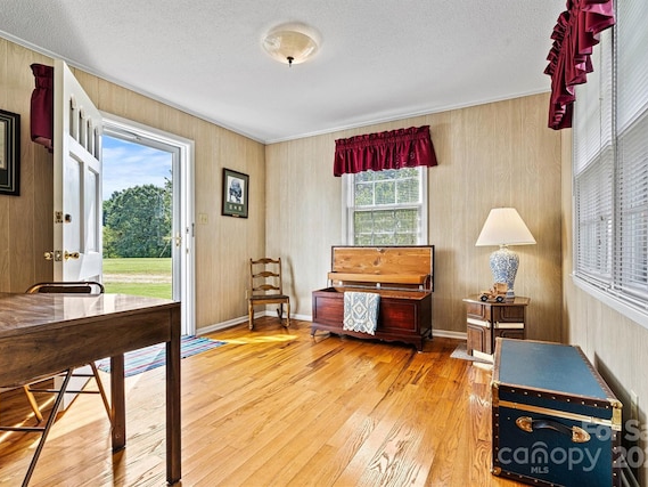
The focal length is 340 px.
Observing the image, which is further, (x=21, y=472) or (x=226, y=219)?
(x=226, y=219)

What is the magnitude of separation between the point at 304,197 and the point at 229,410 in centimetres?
293

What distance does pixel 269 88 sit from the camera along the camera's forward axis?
3161mm

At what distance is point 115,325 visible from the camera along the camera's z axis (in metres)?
1.20

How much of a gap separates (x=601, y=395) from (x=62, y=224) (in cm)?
286

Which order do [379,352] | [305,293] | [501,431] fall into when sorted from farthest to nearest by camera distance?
1. [305,293]
2. [379,352]
3. [501,431]

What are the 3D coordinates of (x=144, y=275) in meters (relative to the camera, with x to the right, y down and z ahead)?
(-1.83, 0.32, 3.50)

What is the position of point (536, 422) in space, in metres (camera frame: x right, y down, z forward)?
(0.87, 0.73, 1.34)

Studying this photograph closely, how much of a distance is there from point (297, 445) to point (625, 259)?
1.67 m

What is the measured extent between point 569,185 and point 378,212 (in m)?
1.92

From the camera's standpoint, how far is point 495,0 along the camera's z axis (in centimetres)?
197

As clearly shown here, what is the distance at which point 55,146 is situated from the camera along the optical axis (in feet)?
6.80

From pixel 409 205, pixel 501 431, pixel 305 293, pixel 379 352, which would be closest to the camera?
pixel 501 431

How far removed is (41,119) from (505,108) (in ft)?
12.6

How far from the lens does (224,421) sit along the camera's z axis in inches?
74.9

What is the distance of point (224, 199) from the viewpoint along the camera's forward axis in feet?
13.6

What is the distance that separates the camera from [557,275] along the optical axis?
3.06 m

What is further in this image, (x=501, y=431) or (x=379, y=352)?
(x=379, y=352)

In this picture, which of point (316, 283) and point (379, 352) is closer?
point (379, 352)

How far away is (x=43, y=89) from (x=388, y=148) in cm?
301

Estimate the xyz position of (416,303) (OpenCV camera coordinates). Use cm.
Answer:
(88, 57, 314)

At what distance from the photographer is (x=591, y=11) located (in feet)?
3.78

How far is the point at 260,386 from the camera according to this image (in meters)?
2.37
